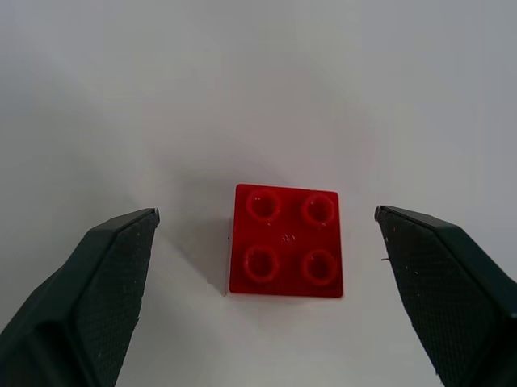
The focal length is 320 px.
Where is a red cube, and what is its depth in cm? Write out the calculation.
Pixel: (284, 241)
Endpoints: (232, 238), (340, 243)
Size in pixels = sqrt((340 - 232)**2 + (243 - 238)**2) = 108 px
Real size ~ 3.3 cm
Distance = focal length * real size / size in pixels = 320 * 3.3 / 108 = 9.8 cm
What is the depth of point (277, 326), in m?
0.113
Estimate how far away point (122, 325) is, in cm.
7.3
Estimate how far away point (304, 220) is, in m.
0.099
